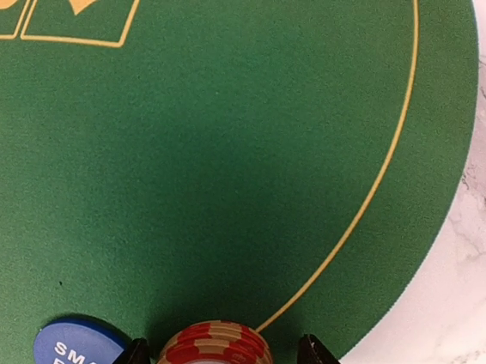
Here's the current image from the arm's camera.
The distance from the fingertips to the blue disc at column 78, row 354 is 0.055 m.
